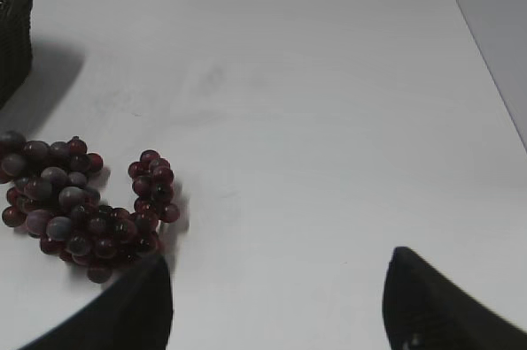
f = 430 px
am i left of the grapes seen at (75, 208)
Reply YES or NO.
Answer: NO
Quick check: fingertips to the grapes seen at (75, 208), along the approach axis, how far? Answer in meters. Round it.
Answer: 0.20
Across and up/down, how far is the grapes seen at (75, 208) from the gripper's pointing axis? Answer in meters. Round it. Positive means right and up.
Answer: (-0.15, -0.07)
